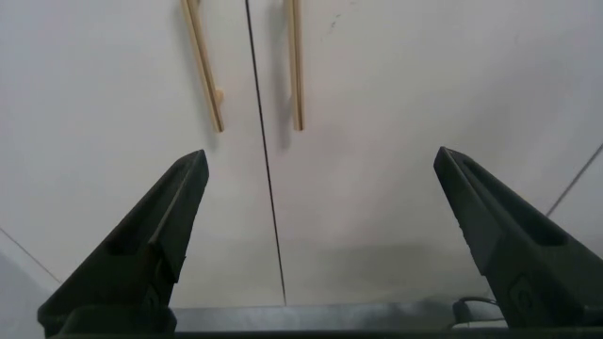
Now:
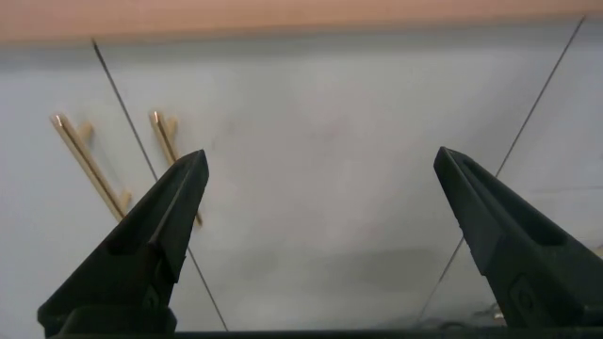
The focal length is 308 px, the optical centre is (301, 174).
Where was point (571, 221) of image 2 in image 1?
out of view
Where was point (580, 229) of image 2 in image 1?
out of view
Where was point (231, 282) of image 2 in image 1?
[305, 243]
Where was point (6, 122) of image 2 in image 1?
out of view
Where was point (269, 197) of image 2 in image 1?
[384, 125]
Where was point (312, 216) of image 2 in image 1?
[420, 155]
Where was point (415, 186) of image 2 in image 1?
[543, 121]
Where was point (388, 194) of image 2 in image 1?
[511, 130]
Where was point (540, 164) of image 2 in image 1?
out of view
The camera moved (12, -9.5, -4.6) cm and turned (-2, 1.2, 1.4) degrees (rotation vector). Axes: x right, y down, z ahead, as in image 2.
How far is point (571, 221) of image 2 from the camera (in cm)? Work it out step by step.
Same point in image 1: out of view, so can't triangulate
Depth by eye ≈ 49.4 cm
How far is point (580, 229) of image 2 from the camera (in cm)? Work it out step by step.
Same point in image 1: out of view, so can't triangulate
Depth by eye ≈ 51.2 cm
